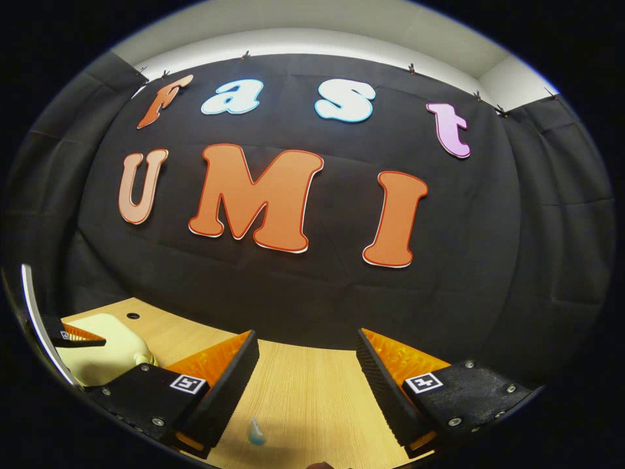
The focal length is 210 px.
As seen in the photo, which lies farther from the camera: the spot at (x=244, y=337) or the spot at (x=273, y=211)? the spot at (x=273, y=211)
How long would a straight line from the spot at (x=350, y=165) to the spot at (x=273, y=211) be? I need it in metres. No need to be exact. 0.25 m
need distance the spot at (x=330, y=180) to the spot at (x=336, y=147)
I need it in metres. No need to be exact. 0.11 m
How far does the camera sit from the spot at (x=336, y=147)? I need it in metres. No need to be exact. 0.53 m
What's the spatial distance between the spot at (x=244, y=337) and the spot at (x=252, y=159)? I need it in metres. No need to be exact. 0.53 m
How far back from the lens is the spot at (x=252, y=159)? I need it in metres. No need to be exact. 0.53 m
